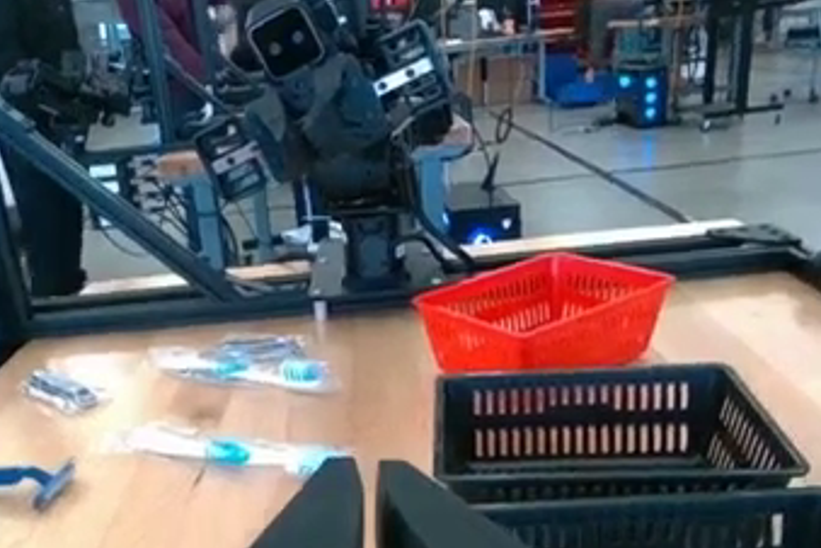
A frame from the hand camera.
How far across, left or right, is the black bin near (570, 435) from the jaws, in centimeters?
14.1 right
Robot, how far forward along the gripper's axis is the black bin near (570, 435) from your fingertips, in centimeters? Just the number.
30.3
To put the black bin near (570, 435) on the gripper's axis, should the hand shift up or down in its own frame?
down
